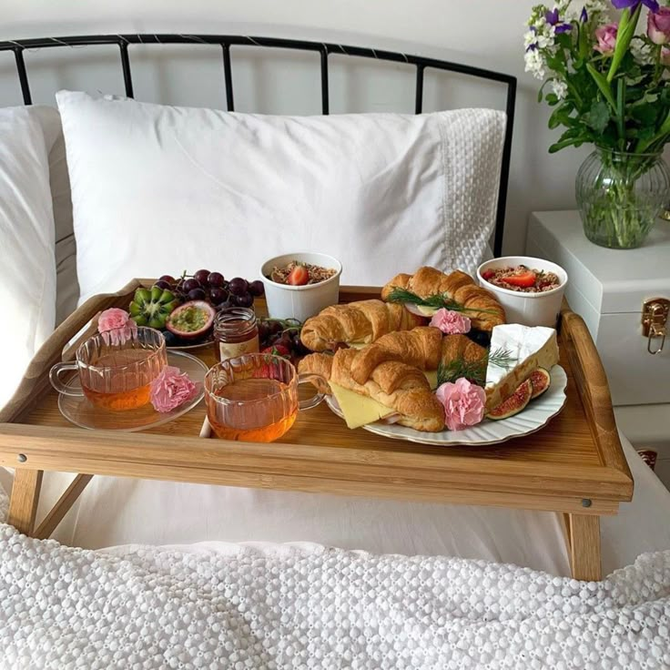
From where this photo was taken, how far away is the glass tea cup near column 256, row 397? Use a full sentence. The camera depth at the glass tea cup near column 256, row 397 is 1.26 metres.
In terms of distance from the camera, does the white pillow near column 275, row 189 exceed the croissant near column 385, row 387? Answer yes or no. yes
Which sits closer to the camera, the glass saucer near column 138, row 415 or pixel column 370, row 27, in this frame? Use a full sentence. Looking at the glass saucer near column 138, row 415 and pixel column 370, row 27, what sits nearer the lens is the glass saucer near column 138, row 415.
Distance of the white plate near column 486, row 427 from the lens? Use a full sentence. By my estimate, the white plate near column 486, row 427 is 1.21 metres from the camera.
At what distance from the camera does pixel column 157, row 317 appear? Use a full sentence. Pixel column 157, row 317 lies at roughly 1.44 metres from the camera.
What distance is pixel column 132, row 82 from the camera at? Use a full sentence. Pixel column 132, row 82 is at a depth of 1.90 metres.
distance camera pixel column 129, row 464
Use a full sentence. Pixel column 129, row 464 lies at roughly 1.20 metres from the camera.
